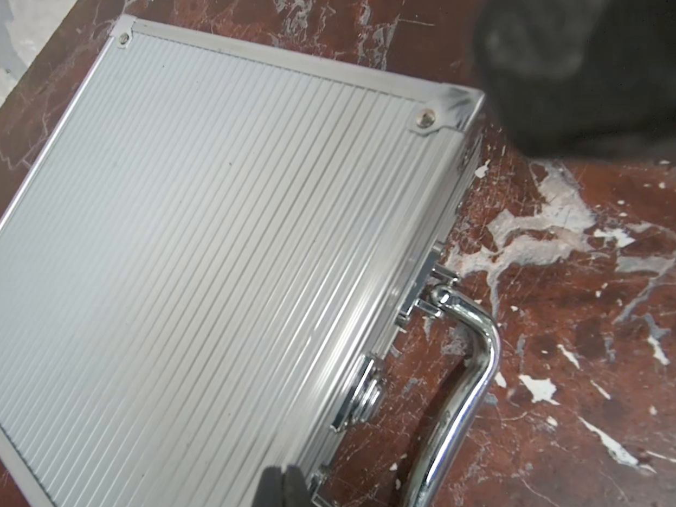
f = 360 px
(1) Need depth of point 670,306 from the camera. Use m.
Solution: Estimated at 0.158 metres.
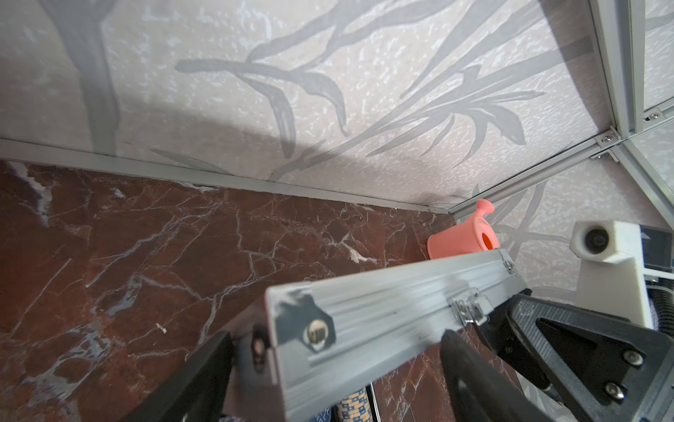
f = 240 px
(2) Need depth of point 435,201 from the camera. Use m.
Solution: Estimated at 0.684 metres.
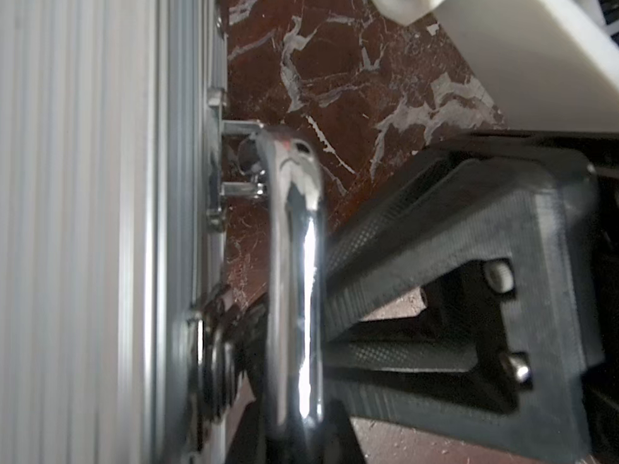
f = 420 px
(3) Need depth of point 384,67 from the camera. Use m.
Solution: Estimated at 0.203 metres.
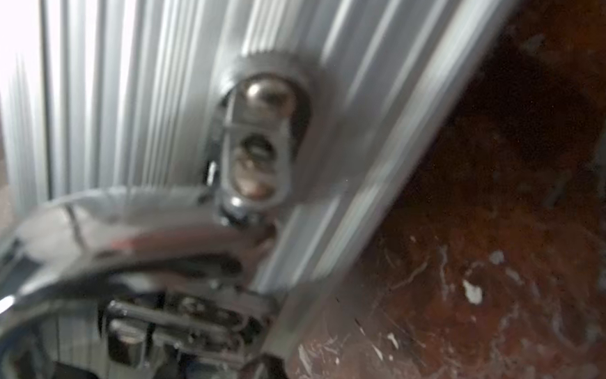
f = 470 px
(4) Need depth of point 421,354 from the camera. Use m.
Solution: Estimated at 0.160 metres.
